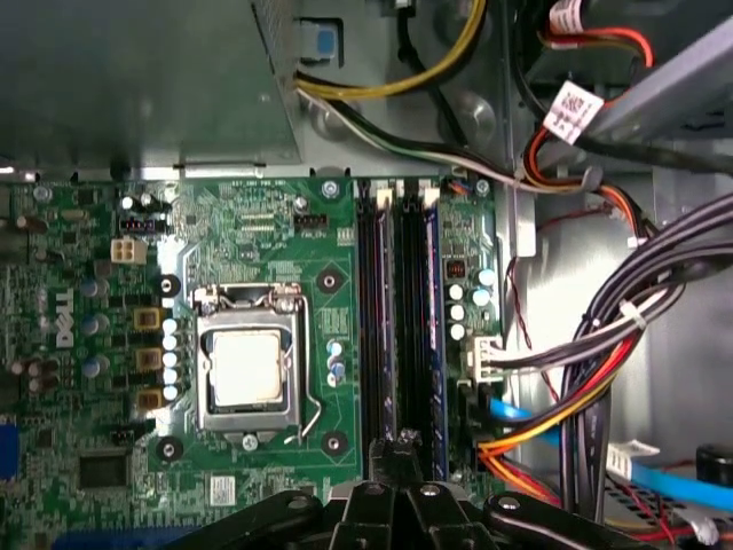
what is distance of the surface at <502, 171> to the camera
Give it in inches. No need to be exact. 8
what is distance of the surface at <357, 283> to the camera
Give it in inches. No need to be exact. 8
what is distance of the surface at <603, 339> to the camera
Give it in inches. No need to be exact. 6
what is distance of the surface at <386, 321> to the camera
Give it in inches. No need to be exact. 8
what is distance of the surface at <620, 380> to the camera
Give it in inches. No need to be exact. 9
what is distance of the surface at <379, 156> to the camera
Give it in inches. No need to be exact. 9
